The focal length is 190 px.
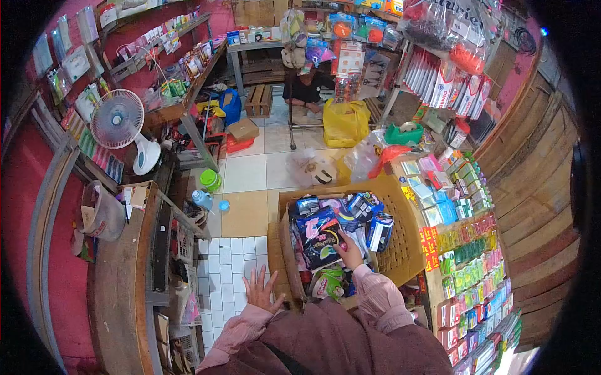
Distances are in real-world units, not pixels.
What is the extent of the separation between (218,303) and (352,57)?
2075 mm

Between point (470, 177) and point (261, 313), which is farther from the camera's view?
point (470, 177)

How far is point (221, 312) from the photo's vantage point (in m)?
1.11

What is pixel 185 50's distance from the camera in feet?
4.48

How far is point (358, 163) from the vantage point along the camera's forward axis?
93.1cm

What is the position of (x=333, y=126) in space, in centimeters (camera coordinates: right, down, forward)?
(37.0, -54.5, 164.5)

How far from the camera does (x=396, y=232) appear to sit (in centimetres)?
69.2

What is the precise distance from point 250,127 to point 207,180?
2.318ft

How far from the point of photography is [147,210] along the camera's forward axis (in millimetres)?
659

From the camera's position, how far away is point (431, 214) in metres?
0.62

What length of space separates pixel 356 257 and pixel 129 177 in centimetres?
139.9

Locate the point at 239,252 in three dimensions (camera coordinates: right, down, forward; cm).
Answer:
(-39.8, 49.6, 135.3)

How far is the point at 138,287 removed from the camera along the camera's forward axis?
49.6cm

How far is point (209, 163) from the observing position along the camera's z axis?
1.50 m

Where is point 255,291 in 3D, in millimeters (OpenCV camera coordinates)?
(-100, 282, 457)

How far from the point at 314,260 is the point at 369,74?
1456 millimetres

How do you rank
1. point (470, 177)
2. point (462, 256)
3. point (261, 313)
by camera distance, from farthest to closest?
point (470, 177) → point (462, 256) → point (261, 313)

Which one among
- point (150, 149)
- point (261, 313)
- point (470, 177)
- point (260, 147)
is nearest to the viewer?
point (261, 313)

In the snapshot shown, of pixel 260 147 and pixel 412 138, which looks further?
pixel 260 147

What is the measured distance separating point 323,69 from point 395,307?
2.83 metres

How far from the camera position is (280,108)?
2013 millimetres

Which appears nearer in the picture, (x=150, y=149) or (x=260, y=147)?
(x=150, y=149)

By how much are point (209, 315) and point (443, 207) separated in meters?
1.59
